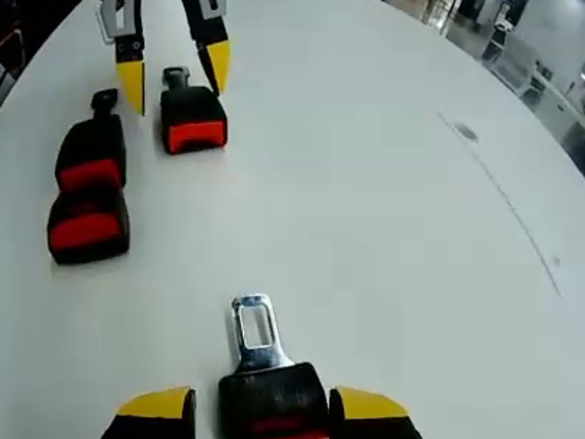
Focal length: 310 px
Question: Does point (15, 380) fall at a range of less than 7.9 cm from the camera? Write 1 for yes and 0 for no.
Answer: 0

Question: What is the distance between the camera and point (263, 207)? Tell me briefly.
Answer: Somewhere near 22.3 cm.

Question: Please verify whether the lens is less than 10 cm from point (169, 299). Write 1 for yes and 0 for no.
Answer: 0

